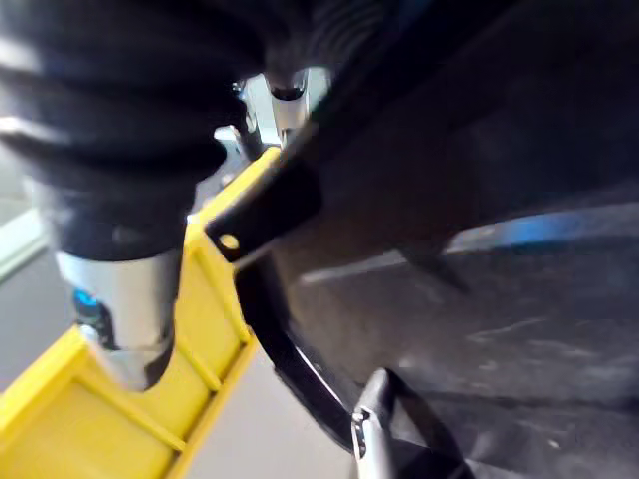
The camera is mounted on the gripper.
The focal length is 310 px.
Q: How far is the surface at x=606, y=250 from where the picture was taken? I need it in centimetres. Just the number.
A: 6.3
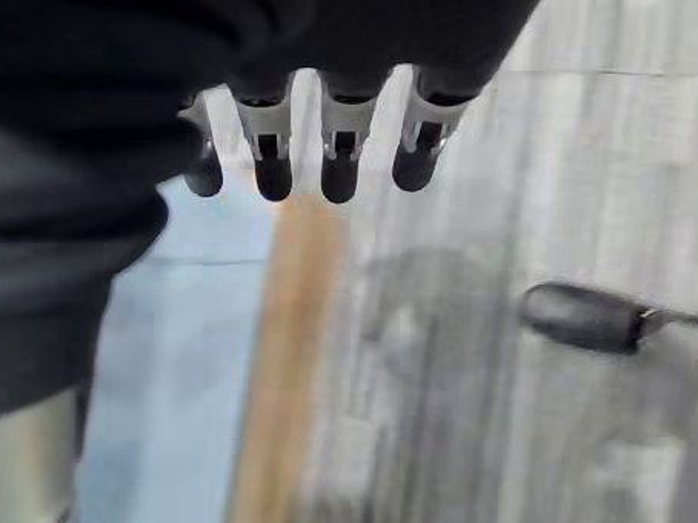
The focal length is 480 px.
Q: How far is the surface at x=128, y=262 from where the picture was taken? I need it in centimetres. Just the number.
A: 7.9
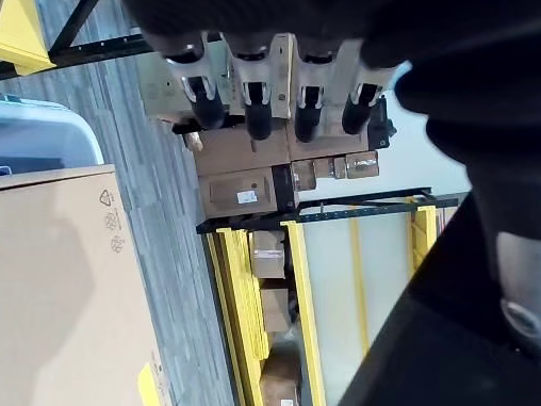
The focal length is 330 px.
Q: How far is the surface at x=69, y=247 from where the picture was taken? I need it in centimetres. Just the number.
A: 32.4
